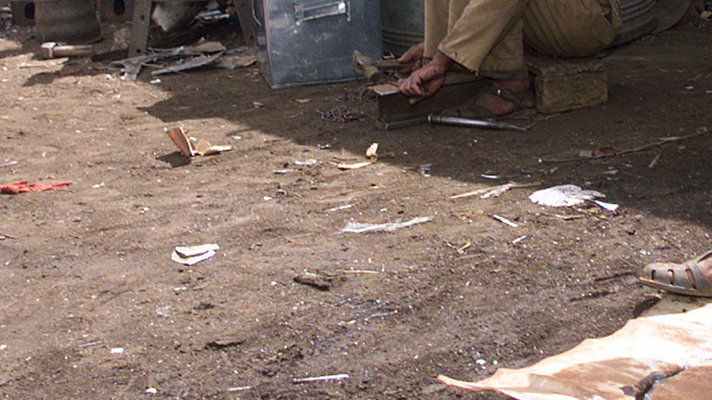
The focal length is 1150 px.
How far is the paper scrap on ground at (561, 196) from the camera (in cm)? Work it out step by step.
Edges: (529, 197), (600, 193)
Real span ≈ 22.7 cm
Apparent span = √((600 − 529)² + (197 − 193)²) = 71 px
Depth = focal length × real span ÷ apparent span = 1150 × 22.7 ÷ 71 = 367.7 cm
